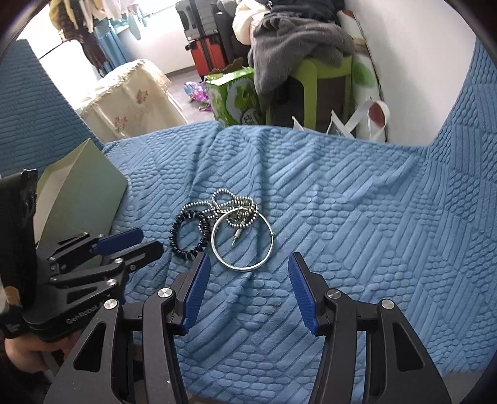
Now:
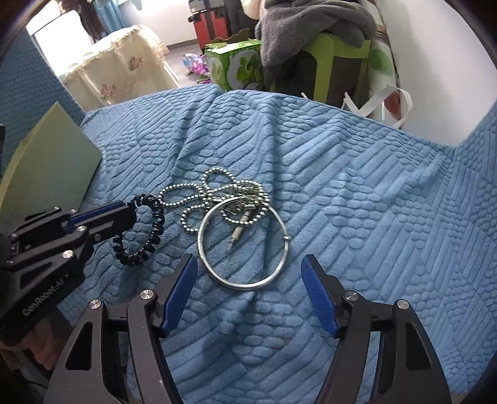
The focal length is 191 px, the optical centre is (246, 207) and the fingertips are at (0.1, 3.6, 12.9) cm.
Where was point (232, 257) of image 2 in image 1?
[235, 250]
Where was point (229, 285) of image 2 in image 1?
[233, 269]
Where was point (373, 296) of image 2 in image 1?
[344, 274]
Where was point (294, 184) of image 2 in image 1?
[278, 196]
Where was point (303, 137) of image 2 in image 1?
[284, 160]
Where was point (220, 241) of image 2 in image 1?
[226, 240]
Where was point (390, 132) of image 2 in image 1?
[361, 145]
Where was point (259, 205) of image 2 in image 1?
[251, 213]
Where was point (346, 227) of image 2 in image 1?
[318, 224]
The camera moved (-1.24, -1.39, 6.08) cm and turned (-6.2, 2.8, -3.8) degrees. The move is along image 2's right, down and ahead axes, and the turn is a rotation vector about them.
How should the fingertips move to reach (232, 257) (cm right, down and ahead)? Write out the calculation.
Same point in image 1: (235, 250)
Lens distortion: small
Corrected for the turn = (235, 250) rotated by (6.2, -2.8, 3.8) degrees = (224, 228)
Parallax in y = 228 - 257 = -29 px
Pixels from centre = 228 - 207 = 21 px
Depth = (focal length * move down - pixels from centre * move ahead) / parallax = (191 * (-1.39) - 21 * 6.08) / (-29) = (-265.49 - 127.68) / (-29) = -393.17 / (-29) = 13.6 cm
Right of the camera = (x - centre x) * depth / focal length = (232 - 246) * 13.6 / 191 = -1.0 cm
Down from the camera = (y - centre y) * depth / focal length = (257 - 207) * 13.6 / 191 = 3.6 cm
Offset = (right, down, depth) - fingertips = (-1.0, 3.6, 13.6) - (0.1, 3.6, 12.9) = (-1.1, 0.0, 0.7) cm
Between the fingers? maybe
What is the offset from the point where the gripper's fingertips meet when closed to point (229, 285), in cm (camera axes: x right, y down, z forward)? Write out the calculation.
Same point in image 1: (233, 269)
Lens distortion: small
Corrected for the turn = (233, 269) rotated by (6.2, -2.8, 3.8) degrees = (221, 246)
Parallax in y = 246 - 285 = -39 px
Pixels from centre = 246 - 207 = 39 px
Depth = (focal length * move down - pixels from centre * move ahead) / parallax = (191 * (-1.39) - 39 * 6.08) / (-39) = (-265.49 - 237.12) / (-39) = -502.61 / (-39) = 12.9 cm
Right of the camera ≈ -1.3 cm
Down from the camera ≈ 5.6 cm
Offset = (right, down, depth) - fingertips = (-1.3, 5.6, 12.9) - (0.1, 3.6, 12.9) = (-1.4, 2.0, 0.0) cm
Between the fingers? no
